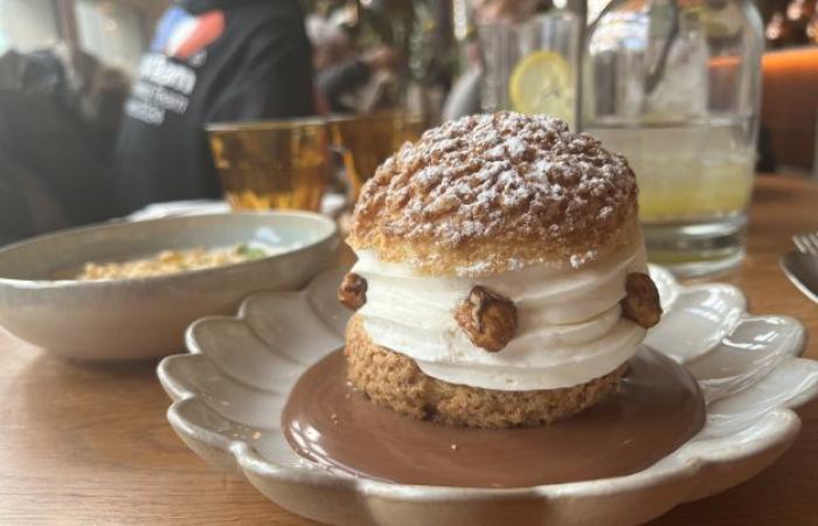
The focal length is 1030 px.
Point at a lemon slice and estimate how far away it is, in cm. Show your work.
Location: (542, 85)
Endpoints: (520, 60), (573, 123)
Size in the image = √((573 - 520)² + (123 - 60)²) = 82 px
Physical size ≈ 4.9 cm
Depth = focal length · physical size / size in the image = 1030 · 4.9 / 82 = 61.5 cm
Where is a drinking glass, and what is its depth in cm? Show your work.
Location: (272, 163)
Endpoints: (213, 158), (328, 167)
Size in the image = √((328 - 213)² + (167 - 158)²) = 115 px
Physical size ≈ 6.4 cm
Depth = focal length · physical size / size in the image = 1030 · 6.4 / 115 = 57.3 cm
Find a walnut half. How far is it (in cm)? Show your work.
Location: (487, 319)
Endpoints: (469, 292), (507, 344)
Size in the image = √((507 - 469)² + (344 - 292)²) = 64 px
Physical size ≈ 1.8 cm
Depth = focal length · physical size / size in the image = 1030 · 1.8 / 64 = 29.0 cm
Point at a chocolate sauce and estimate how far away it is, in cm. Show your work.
Location: (492, 454)
Endpoints: (289, 436), (699, 429)
Size in the image = √((699 - 289)² + (436 - 429)²) = 410 px
Physical size ≈ 11.8 cm
Depth = focal length · physical size / size in the image = 1030 · 11.8 / 410 = 29.6 cm
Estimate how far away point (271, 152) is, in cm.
56.1
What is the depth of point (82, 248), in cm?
45.9
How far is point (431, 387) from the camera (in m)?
0.312
